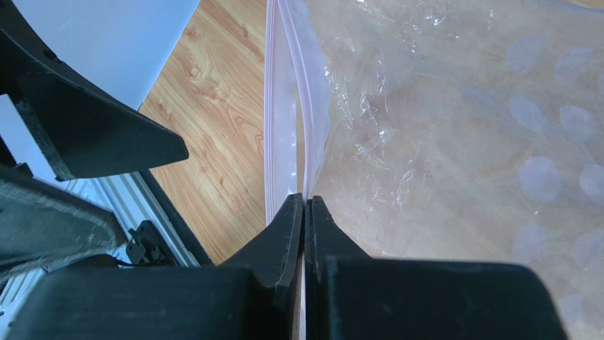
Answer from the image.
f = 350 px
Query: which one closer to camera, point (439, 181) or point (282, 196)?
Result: Point (439, 181).
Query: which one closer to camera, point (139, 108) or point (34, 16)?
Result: Point (34, 16).
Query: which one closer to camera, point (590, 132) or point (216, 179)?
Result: Point (590, 132).
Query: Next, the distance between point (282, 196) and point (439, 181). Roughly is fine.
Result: 178 mm.
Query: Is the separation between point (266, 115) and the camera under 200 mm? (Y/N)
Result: N.
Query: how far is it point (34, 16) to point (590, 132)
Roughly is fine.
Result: 615 mm.
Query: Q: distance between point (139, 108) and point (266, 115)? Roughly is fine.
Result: 287 mm.
